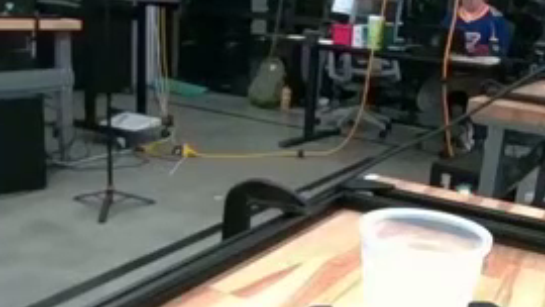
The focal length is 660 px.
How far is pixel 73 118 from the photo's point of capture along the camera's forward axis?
395.6 centimetres

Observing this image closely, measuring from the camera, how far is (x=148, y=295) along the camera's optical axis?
531 mm

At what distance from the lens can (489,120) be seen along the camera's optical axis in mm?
1851

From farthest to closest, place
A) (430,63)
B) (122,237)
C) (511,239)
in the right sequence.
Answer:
1. (430,63)
2. (122,237)
3. (511,239)

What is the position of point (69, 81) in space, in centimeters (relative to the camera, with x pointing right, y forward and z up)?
(-105.3, 363.4, 36.7)

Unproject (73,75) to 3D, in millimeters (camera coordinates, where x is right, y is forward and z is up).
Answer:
(-1044, 3680, 403)

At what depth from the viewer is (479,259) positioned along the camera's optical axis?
0.471 metres

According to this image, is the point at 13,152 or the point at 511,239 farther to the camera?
the point at 13,152

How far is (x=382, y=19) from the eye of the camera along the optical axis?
3.949 meters

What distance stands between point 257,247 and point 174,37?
192.84 inches

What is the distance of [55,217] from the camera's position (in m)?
3.104

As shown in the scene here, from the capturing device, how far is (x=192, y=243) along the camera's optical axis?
9.399 feet

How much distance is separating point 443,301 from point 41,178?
320.1 centimetres

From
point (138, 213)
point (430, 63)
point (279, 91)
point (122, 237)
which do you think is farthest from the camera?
point (279, 91)

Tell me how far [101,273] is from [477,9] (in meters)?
2.277

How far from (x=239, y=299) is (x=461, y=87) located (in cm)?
295.5

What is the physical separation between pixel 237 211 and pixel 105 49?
10.160ft

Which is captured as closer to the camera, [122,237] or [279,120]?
[122,237]

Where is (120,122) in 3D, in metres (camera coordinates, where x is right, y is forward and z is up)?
(-0.829, 3.769, 0.164)

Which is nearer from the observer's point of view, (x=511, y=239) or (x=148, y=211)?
(x=511, y=239)

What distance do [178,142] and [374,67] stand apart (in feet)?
4.451

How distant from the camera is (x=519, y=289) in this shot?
60.5 centimetres

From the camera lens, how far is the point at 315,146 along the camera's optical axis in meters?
4.472
